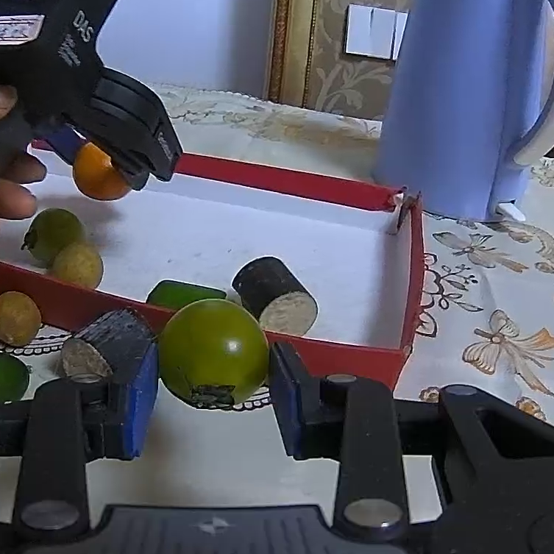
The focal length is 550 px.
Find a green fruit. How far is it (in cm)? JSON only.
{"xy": [212, 349], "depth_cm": 13.4}
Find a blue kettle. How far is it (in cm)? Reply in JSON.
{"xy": [466, 127], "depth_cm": 40.6}
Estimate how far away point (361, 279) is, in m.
0.331
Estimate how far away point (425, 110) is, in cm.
42.5
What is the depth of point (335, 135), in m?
0.616
